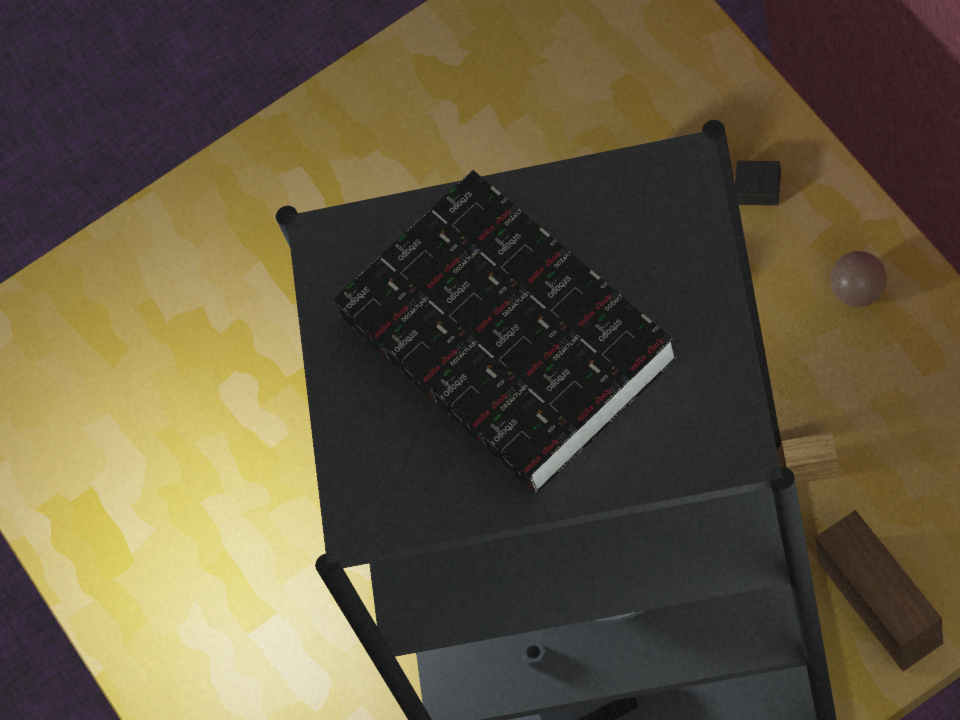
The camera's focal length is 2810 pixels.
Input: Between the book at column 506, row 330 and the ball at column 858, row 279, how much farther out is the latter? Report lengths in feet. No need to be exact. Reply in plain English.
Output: The distance from the camera to the ball at column 858, row 279 exceeds that to the book at column 506, row 330 by 2 feet.
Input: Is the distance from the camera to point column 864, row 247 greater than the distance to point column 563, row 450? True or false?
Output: true
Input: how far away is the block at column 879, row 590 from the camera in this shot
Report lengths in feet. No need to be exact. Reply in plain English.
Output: The block at column 879, row 590 is at a depth of 9 feet.
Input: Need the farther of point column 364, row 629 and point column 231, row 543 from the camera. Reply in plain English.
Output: For point column 364, row 629 versus point column 231, row 543, the deeper object is point column 231, row 543.
